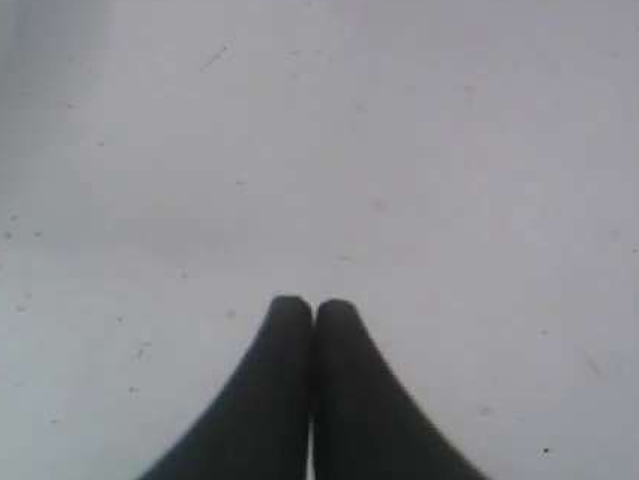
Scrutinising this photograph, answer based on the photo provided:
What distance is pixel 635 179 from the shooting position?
0.919ft

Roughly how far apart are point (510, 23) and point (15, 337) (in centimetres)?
23.3

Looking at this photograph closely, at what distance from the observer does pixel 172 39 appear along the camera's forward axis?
31.3 centimetres

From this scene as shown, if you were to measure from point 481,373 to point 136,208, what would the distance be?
0.148 meters

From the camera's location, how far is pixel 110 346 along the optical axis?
28.7 centimetres

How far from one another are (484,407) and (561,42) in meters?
0.146

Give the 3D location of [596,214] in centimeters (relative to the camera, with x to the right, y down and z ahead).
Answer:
(10.4, -1.0, 27.9)

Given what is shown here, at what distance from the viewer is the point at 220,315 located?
0.286 meters

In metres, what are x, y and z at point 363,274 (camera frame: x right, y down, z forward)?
(0.017, 0.013, 0.283)

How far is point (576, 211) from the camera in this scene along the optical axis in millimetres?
280

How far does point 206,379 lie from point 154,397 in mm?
21

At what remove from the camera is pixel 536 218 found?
0.281m

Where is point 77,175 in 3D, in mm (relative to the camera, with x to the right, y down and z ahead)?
(-99, -27, 304)

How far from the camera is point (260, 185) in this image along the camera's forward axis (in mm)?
295

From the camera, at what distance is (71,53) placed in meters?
0.316

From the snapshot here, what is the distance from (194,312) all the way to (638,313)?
0.163m

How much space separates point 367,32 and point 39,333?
17.8 centimetres

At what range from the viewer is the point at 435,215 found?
0.936ft
